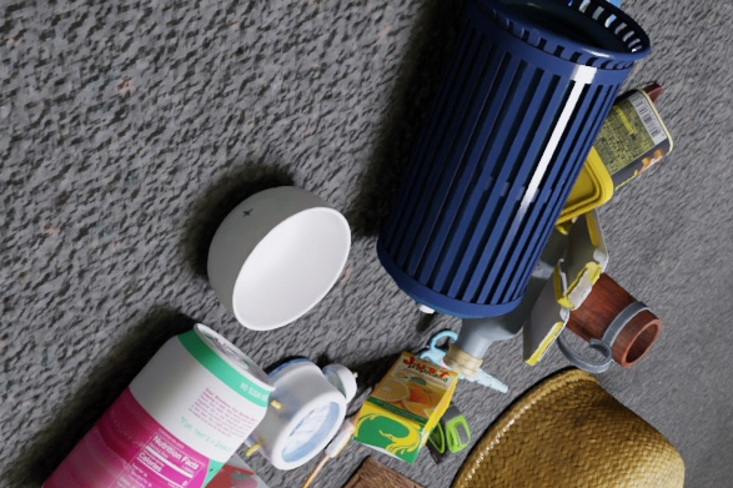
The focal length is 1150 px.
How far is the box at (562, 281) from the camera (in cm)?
108.5
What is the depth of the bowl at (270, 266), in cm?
81.3
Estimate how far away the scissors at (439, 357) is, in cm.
117.0
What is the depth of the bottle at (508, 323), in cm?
107.3
